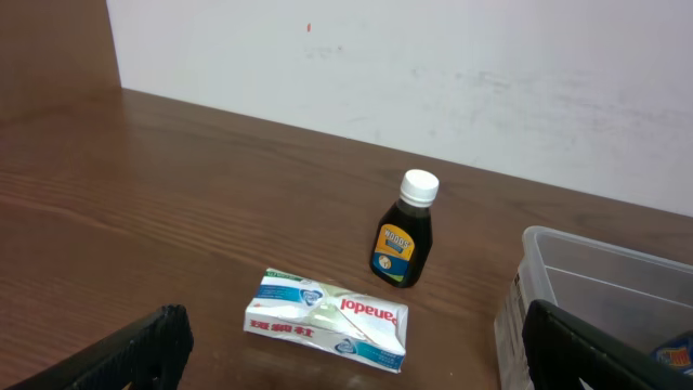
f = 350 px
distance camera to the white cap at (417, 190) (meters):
0.290
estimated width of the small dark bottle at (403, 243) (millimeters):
46
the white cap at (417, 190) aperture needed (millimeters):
29
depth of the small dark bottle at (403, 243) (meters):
0.314
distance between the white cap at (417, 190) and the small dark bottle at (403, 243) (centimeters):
5.3
